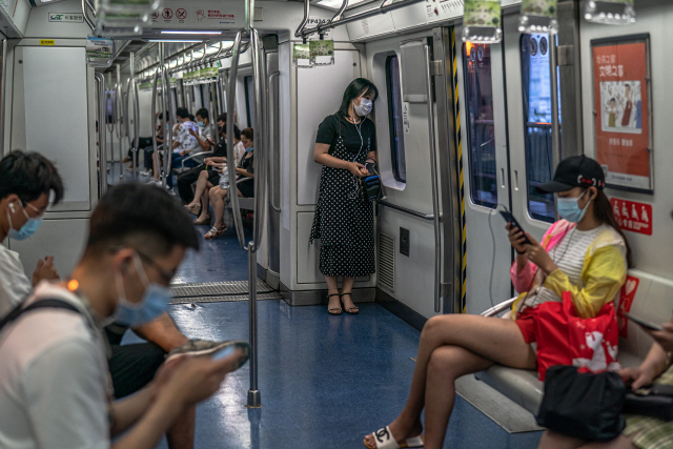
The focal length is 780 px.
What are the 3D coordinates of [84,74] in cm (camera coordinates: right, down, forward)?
(-198, -118, 612)

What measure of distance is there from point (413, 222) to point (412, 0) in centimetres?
216

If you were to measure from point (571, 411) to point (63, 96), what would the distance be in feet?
15.7

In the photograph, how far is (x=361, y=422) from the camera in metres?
4.01

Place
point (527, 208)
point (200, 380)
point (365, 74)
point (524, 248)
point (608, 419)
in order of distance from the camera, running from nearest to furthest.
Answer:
1. point (200, 380)
2. point (608, 419)
3. point (524, 248)
4. point (527, 208)
5. point (365, 74)

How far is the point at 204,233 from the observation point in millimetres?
10242

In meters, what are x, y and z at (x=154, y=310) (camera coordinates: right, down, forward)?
(-0.39, 0.18, 1.65)

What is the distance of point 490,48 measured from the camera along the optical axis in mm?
4477

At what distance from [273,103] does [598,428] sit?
4768 mm

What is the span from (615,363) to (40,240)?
466cm

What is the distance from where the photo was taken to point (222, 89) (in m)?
13.0

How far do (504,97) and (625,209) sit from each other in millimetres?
1244

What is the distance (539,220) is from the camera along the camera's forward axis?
4246mm

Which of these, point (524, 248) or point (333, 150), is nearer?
point (524, 248)

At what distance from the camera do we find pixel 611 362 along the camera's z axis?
118 inches

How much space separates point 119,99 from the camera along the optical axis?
15.1m

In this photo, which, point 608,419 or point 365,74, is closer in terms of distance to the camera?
point 608,419

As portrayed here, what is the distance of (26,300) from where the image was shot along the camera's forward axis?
157 cm

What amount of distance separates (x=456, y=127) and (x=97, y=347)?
381 cm

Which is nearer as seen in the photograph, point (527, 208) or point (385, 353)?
point (527, 208)

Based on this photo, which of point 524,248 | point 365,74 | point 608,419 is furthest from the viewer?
point 365,74

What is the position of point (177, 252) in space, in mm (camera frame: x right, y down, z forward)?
(-330, 59, 1608)

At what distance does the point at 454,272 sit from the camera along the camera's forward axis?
503 cm
